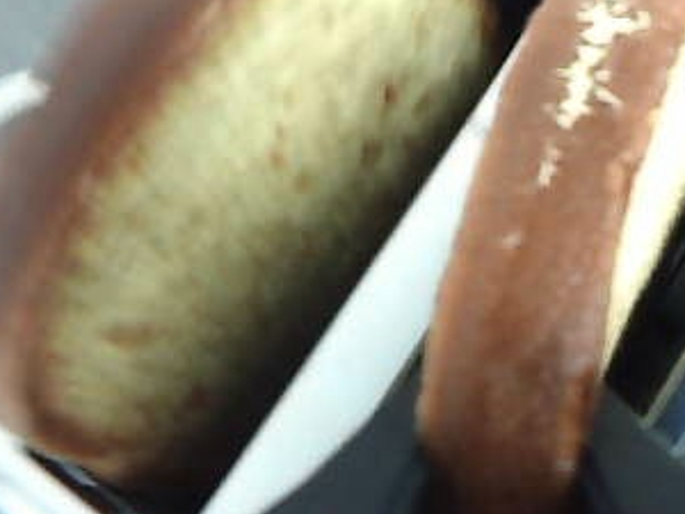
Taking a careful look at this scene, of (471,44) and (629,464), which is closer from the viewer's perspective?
(629,464)

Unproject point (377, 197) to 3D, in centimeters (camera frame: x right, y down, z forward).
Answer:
(0.6, -1.1, 19.3)

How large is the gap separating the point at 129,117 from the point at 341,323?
57mm

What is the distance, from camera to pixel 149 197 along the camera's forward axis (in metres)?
0.153

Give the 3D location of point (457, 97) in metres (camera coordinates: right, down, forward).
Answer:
(0.021, -0.030, 0.193)

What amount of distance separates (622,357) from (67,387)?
94mm

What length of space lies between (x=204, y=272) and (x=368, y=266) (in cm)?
4.1

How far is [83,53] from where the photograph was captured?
0.476 feet

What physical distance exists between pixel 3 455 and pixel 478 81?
10.8 centimetres

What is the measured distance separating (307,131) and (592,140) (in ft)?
0.281

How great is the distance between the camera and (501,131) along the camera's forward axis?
95 millimetres

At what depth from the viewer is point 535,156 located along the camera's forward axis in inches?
3.59

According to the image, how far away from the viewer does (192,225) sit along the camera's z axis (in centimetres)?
16.4

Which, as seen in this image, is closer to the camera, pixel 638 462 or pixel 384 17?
pixel 638 462

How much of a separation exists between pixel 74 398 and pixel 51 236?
0.034 m

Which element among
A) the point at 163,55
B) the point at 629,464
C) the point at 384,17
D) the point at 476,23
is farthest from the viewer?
the point at 476,23

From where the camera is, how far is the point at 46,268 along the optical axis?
147 millimetres

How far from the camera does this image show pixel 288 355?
0.200m

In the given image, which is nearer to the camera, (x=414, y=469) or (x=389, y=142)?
(x=414, y=469)

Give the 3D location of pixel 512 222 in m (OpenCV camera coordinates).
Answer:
(0.015, -0.003, 0.090)

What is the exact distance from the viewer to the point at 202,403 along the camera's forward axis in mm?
191

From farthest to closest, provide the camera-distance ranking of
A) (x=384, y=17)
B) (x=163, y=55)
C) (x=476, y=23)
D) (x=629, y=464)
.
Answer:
(x=476, y=23), (x=384, y=17), (x=163, y=55), (x=629, y=464)

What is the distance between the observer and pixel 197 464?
0.197 metres
